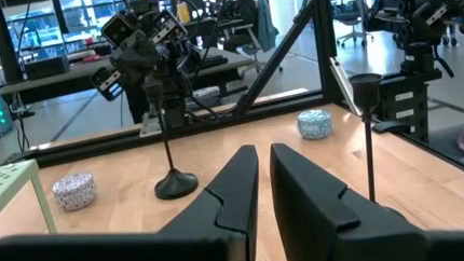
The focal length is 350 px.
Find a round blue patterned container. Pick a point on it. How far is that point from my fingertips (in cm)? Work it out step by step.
Where the fingertips would meet: pixel (258, 156), depth ~ 11.0 cm
Round blue patterned container: pixel (313, 119), depth ~ 62.4 cm
Forward = object depth - fingertip depth = 62.4 - 11.0 = 51.4 cm
Right of the fingertips ~ 14.5 cm
Down from the fingertips ~ 2.4 cm
Distance = sqrt(forward**2 + right**2 + down**2) = sqrt(51.4**2 + 14.5**2 + 2.4**2) = 53.5 cm
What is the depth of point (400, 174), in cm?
46.7
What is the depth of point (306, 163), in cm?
8.9
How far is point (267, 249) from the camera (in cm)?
37.2
